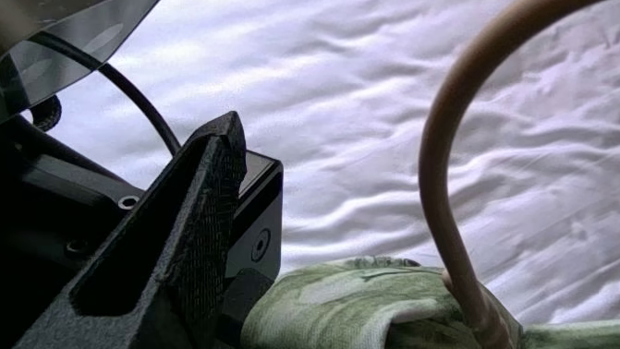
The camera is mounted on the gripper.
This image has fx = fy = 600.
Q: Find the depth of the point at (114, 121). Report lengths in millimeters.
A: Approximately 634 millimeters.
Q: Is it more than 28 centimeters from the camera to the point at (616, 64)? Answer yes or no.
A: yes
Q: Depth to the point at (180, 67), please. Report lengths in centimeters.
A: Around 66.2 centimeters.
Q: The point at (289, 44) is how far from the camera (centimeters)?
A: That's 67.8 centimeters.
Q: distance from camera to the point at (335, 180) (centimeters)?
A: About 60.3 centimeters from the camera.
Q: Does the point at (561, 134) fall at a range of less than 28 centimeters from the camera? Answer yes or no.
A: no
